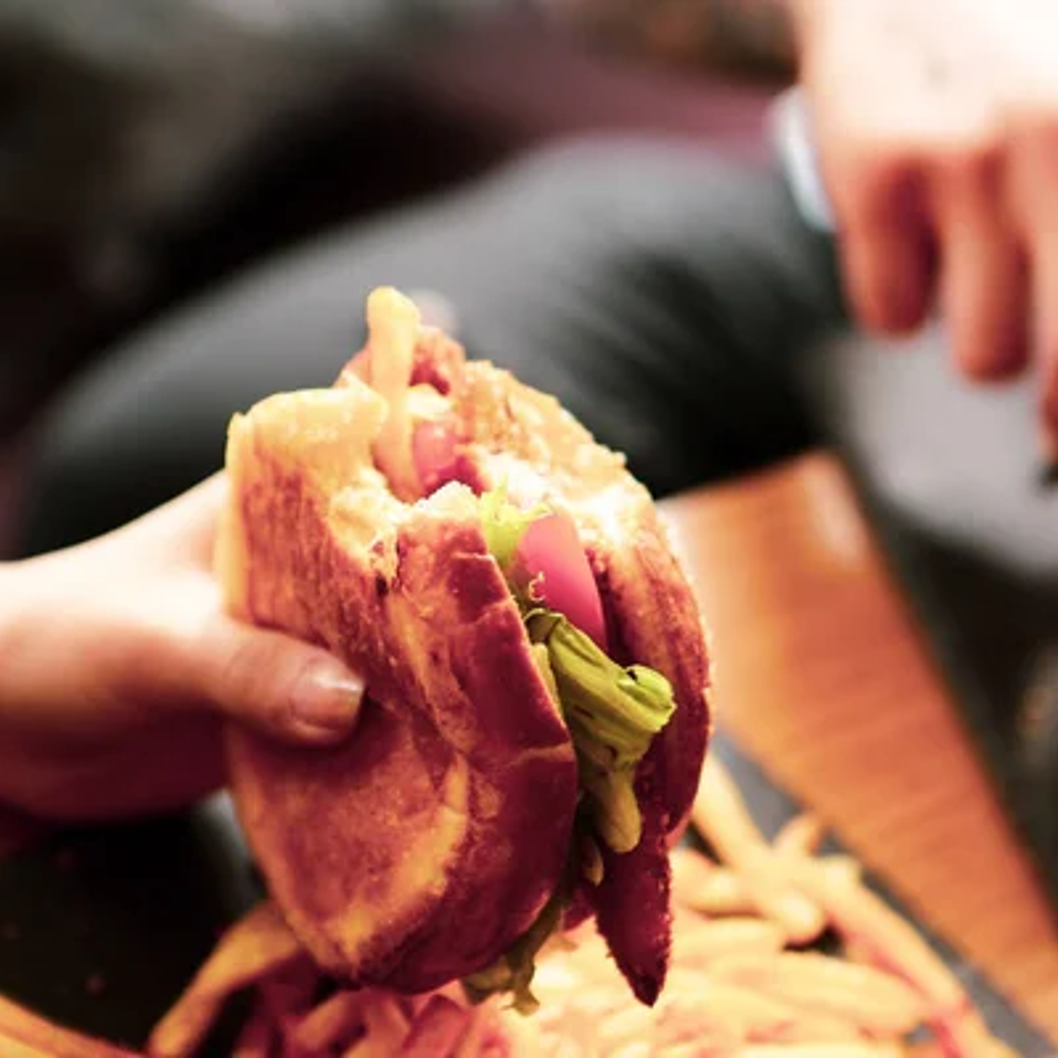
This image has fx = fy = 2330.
(1) Depth reading at the hamburger at <461, 670>? (in centimeters)
Solution: 42.4 centimeters
(2) Whats the length of the hamburger at <461, 670>
(in centimeters)
Solution: 14.0 centimeters
